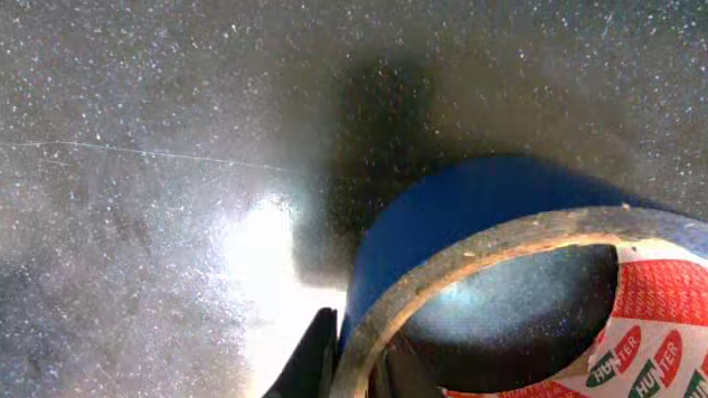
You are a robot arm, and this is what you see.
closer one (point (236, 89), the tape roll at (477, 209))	the tape roll at (477, 209)
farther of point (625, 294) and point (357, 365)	point (625, 294)
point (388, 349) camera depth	7 cm
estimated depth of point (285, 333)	14 cm
